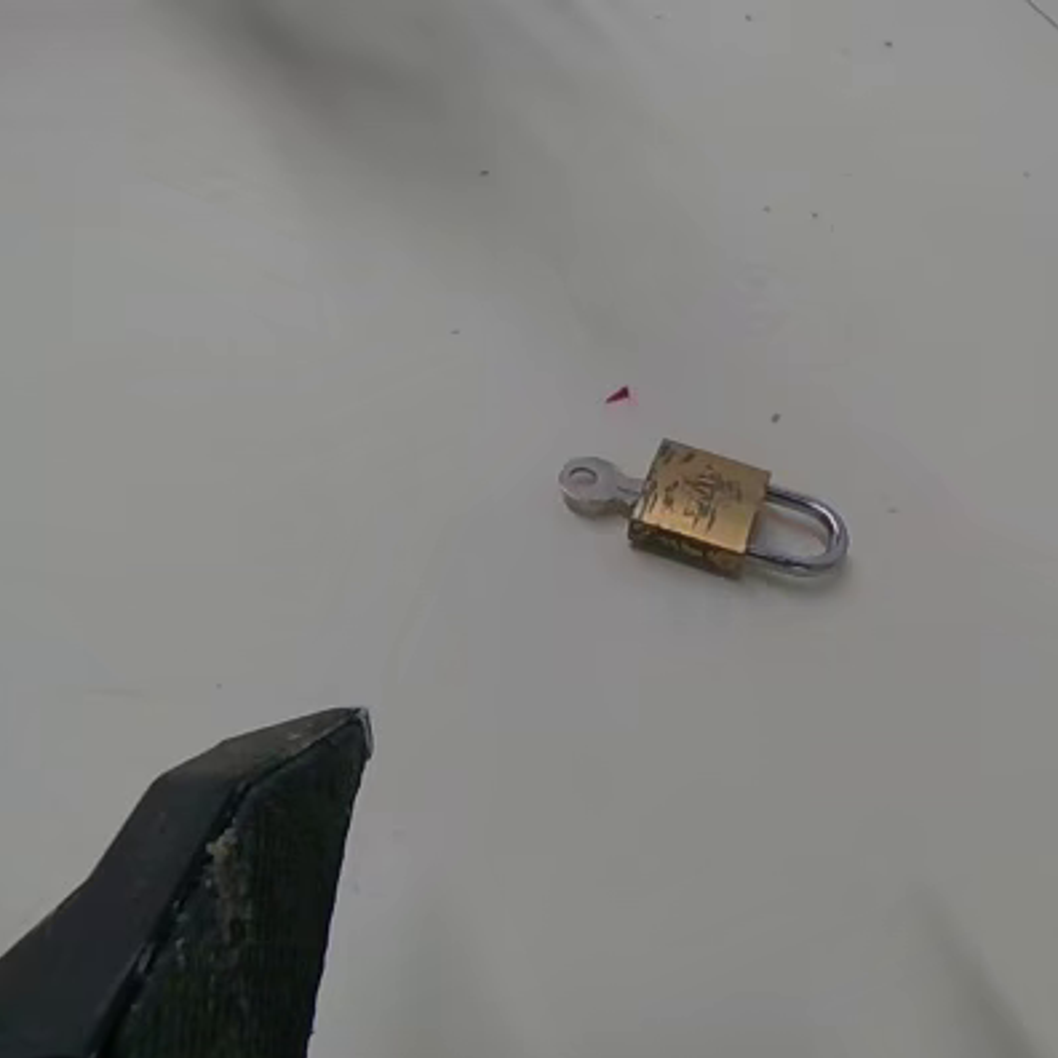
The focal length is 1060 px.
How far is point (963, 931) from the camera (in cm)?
16.6
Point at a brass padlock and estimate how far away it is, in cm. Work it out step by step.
Pixel: (695, 508)
Edge pixels: (565, 465), (846, 554)
Size in the image = √((846 - 565)² + (554 - 465)²) = 295 px
Actual size ≈ 5.9 cm
Depth = focal length × actual size / size in the image = 1060 × 5.9 / 295 = 21.2 cm
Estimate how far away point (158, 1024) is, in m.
0.061
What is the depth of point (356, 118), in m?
0.273
